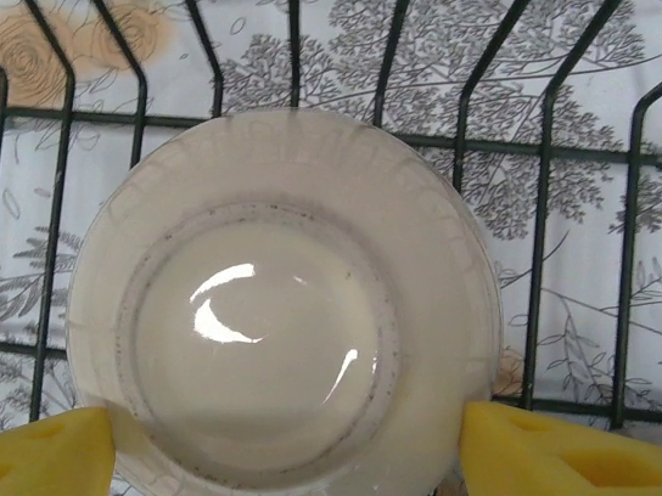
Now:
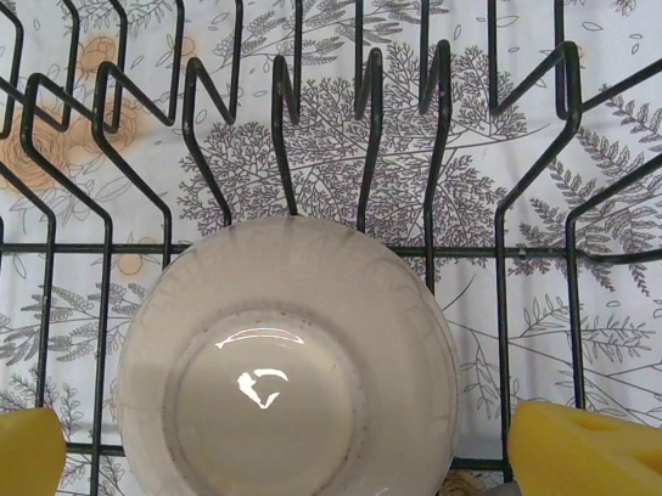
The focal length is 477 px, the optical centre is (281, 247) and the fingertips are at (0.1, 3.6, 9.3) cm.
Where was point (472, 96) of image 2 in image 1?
[578, 11]
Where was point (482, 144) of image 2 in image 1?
[587, 71]
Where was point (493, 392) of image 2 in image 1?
[583, 369]
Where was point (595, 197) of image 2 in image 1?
out of view
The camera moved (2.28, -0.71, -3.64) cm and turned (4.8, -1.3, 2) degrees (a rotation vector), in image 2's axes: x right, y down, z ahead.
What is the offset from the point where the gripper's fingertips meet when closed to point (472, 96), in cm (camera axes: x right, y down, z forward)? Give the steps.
In image 1: (578, 11)
Lens distortion: small
Without the rotation = (578, 11) rotated by (-4.8, 1.3, -2) degrees = (574, 46)
Parallax in x = 574 − 472 = 102 px
Pixels from centre = 574 − 281 = 293 px
Depth = (focal length × move right − pixels from centre × move ahead) / parallax = (477 × 2.28 − 293 × (-3.64)) / 102 = (1087.56 − (-1066.52)) / 102 = 2154.08 / 102 = 21.1 cm
Right of the camera = (x − centre x) × depth / focal length = (472 − 281) × 21.1 / 477 = 8.4 cm
Down from the camera = (y − centre y) × depth / focal length = (96 − 247) × 21.1 / 477 = -6.7 cm
From the fingertips = (right, down, depth) − fingertips = (8.4, -6.7, 21.1) − (0.1, 3.6, 9.3) = (8.3, -10.3, 11.8) cm
Is that point where the fingertips would close? no
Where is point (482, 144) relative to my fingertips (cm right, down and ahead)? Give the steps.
In image 1: (587, 71)
Lens distortion: small
Without the rotation = (587, 71) rotated by (-4.8, 1.3, -2) degrees = (588, 102)
Parallax in x = 588 − 482 = 106 px
Pixels from centre = 588 − 281 = 307 px
Depth = (focal length × move right − pixels from centre × move ahead) / parallax = (477 × 2.28 − 307 × (-3.64)) / 106 = (1087.56 − (-1117.48)) / 106 = 2205.04 / 106 = 20.8 cm
Right of the camera ≈ 8.9 cm
Down from the camera ≈ -4.6 cm
From the fingertips = (right, down, depth) − fingertips = (8.9, -4.6, 20.8) − (0.1, 3.6, 9.3) = (8.8, -8.2, 11.5) cm
Is that point where the fingertips would close? no
